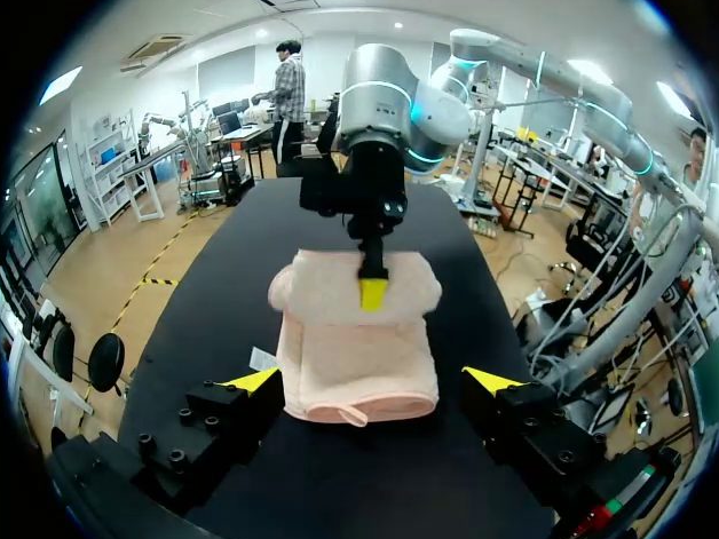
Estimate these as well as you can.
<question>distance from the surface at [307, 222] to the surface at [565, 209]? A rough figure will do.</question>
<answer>Approx. 415 cm</answer>
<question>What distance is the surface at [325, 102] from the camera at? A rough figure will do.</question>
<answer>Approx. 324 cm</answer>
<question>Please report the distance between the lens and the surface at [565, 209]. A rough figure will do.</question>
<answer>Approx. 277 cm</answer>
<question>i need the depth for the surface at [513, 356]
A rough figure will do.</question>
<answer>Approx. 33 cm</answer>
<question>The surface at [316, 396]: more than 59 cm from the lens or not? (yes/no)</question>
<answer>No</answer>
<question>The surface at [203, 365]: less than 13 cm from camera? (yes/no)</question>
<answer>No</answer>
